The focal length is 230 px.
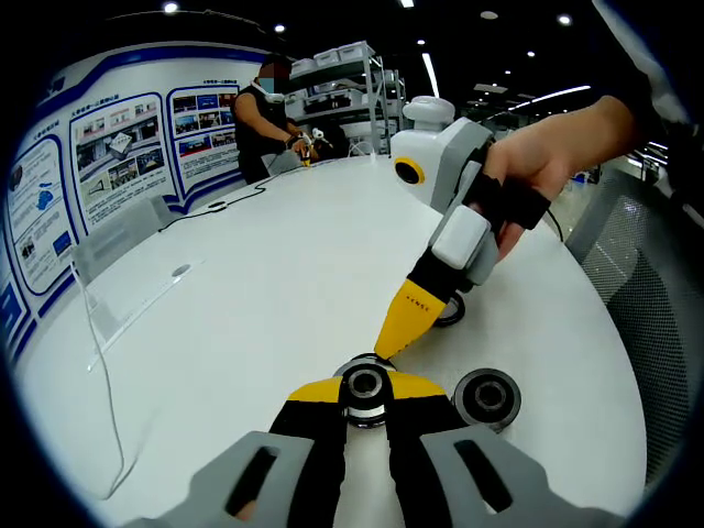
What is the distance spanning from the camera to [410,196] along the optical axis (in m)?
0.485

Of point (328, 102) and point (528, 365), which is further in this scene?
point (328, 102)

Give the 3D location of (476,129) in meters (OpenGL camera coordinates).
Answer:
(0.087, 0.105, -0.136)

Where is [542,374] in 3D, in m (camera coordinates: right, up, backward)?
(0.130, -0.075, -0.115)

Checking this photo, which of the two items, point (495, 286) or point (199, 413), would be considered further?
point (495, 286)

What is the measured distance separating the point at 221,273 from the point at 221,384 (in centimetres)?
19.3

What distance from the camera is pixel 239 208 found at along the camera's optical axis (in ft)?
2.053

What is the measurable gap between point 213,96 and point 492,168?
2733 millimetres

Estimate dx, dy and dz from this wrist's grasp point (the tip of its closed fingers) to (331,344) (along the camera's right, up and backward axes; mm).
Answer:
(-26, 0, -57)

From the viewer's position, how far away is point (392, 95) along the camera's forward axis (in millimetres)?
2932

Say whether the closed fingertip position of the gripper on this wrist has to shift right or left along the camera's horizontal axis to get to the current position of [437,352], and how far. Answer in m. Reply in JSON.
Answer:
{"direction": "right", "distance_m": 0.052}

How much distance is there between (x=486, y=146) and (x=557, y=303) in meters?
0.164

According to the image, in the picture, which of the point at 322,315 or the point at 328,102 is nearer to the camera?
the point at 322,315

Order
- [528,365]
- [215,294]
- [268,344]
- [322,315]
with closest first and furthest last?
[528,365]
[268,344]
[322,315]
[215,294]

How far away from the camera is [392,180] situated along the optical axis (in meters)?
0.639

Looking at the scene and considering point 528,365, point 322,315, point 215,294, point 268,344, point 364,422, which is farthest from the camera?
point 215,294

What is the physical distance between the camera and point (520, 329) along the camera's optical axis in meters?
0.155

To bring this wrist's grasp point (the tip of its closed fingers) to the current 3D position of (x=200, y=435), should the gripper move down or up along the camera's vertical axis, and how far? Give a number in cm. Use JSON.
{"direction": "down", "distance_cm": 5.6}

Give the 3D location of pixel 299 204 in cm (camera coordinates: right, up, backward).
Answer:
(-14.6, 15.8, -53.4)

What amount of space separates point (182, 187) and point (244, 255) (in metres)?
2.067

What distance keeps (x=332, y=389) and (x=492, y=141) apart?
0.195 metres

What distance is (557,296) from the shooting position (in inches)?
6.88

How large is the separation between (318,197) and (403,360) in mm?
502

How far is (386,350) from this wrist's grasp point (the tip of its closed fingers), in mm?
19

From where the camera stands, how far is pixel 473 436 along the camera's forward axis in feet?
0.166

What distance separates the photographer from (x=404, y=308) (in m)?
0.121

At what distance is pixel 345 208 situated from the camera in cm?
45.6
